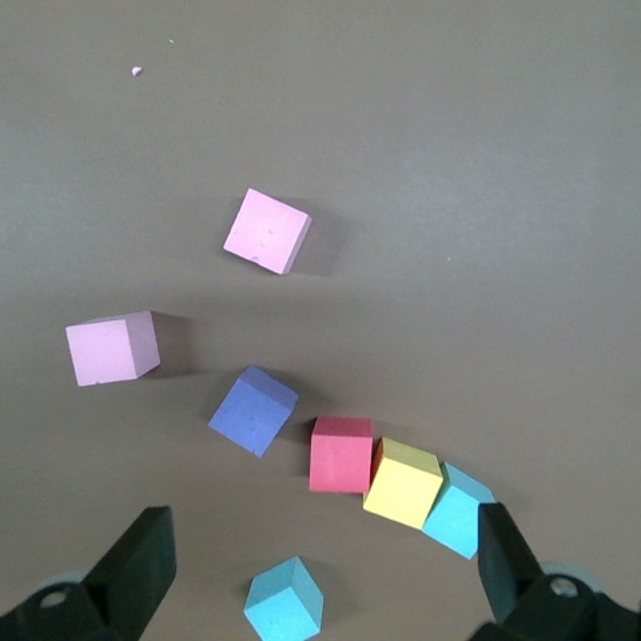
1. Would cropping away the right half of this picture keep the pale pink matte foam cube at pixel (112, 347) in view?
yes
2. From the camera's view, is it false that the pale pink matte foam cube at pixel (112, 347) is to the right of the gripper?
yes
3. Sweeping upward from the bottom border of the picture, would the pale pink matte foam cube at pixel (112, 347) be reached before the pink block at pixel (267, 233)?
yes
